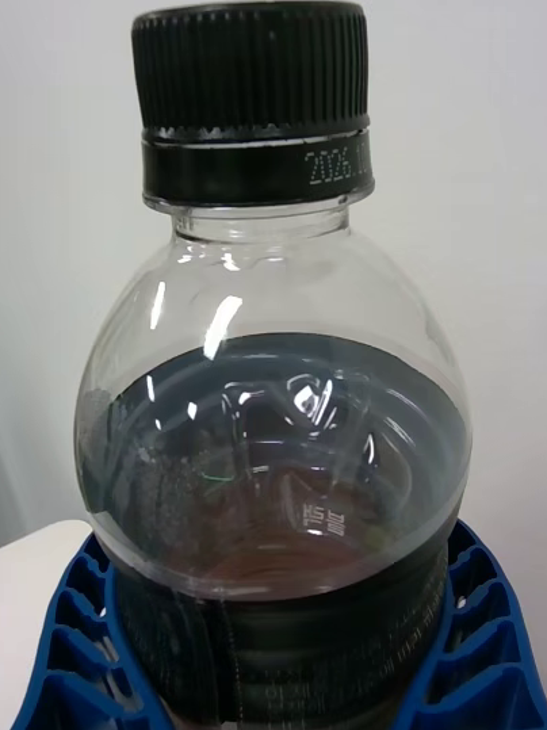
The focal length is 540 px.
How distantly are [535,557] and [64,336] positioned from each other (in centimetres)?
57.1

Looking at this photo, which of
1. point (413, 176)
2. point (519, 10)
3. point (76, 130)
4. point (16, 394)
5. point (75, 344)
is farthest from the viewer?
point (16, 394)

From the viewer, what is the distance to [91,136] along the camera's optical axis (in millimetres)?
474

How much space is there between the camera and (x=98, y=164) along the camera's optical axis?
0.477 m

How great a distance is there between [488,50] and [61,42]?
0.417 meters

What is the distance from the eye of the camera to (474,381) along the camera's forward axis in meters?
0.255

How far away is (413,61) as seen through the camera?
232 mm

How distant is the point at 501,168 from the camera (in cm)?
21.7

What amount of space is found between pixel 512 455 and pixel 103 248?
41.3 cm

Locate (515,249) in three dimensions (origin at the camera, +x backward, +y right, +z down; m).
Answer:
(-0.222, 0.103, -0.049)

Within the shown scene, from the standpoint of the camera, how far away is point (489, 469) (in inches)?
10.31

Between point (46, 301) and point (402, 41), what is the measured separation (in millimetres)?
559

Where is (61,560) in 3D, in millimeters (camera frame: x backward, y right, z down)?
(-641, -253, 233)

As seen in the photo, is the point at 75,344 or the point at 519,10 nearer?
the point at 519,10

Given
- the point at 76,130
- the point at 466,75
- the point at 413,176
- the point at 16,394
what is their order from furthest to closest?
the point at 16,394
the point at 76,130
the point at 413,176
the point at 466,75

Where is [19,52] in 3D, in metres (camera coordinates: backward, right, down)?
(-0.539, -0.263, -0.324)

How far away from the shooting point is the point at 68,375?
0.683m

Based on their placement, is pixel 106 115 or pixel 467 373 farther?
pixel 106 115

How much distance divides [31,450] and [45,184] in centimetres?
50.1

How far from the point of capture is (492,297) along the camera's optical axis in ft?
0.773

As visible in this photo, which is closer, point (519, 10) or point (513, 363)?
point (519, 10)

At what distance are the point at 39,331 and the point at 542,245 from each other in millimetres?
658

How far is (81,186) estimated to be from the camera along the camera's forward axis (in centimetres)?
51.4
